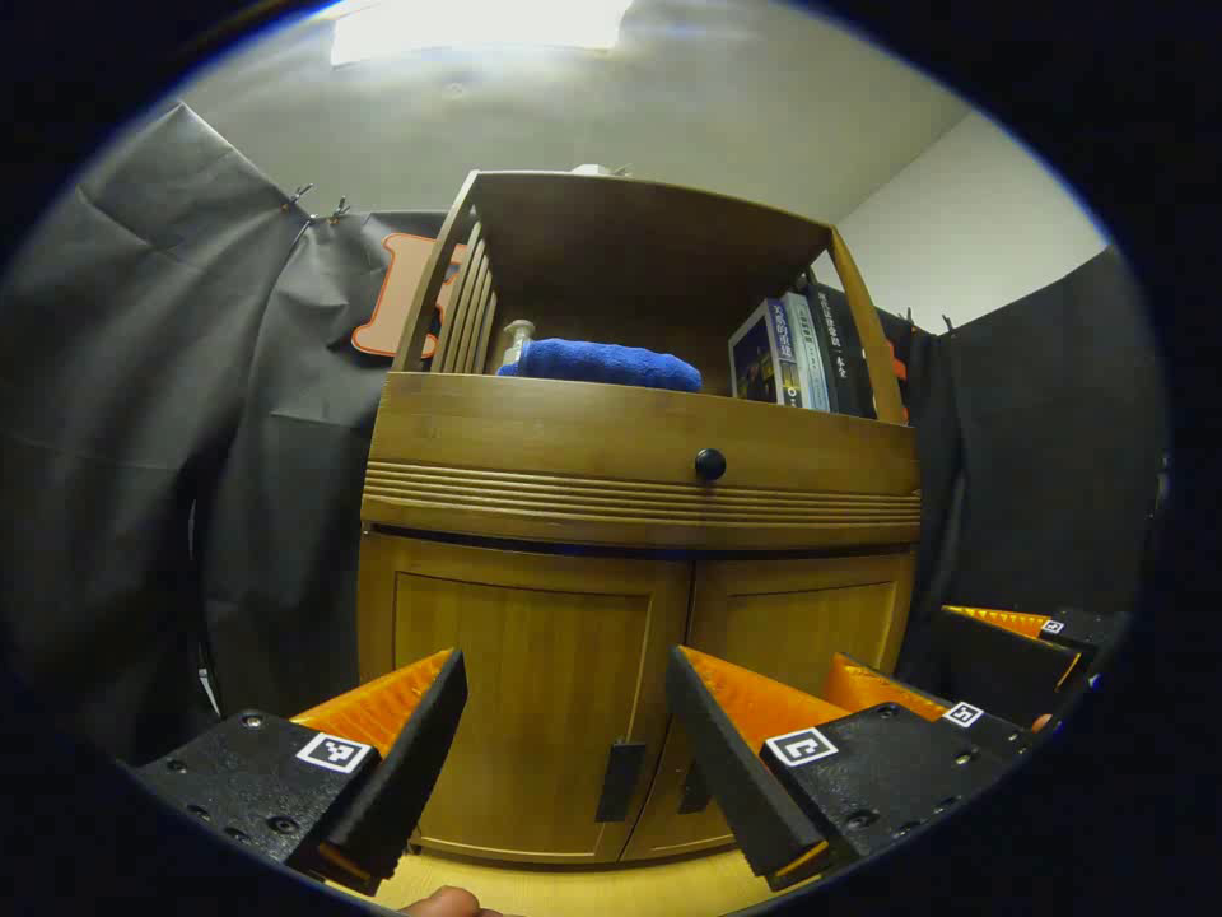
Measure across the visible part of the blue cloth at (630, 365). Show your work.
Real size ≈ 16.8 cm
Endpoints: (521, 356), (697, 372)
Apparent size = sqrt((697 - 521)^2 + (372 - 356)^2) = 177 px
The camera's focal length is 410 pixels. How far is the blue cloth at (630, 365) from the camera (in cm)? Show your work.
Depth = focal length * real size / apparent size = 410 * 16.8 / 177 = 38.9 cm
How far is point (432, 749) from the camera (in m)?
0.088
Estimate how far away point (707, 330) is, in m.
0.713
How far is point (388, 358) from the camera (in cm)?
71.4
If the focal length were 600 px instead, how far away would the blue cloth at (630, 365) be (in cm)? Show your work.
Depth = focal length * real size / apparent size = 600 * 16.8 / 177 = 56.9 cm
